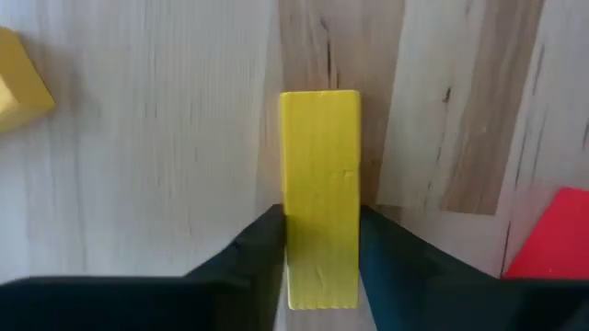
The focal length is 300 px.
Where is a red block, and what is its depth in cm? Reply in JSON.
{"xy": [552, 233], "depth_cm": 10.3}
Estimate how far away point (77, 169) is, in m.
0.11
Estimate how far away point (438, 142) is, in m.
0.10
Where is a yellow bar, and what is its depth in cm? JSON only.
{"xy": [320, 165], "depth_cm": 9.4}
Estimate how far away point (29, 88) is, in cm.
9.8
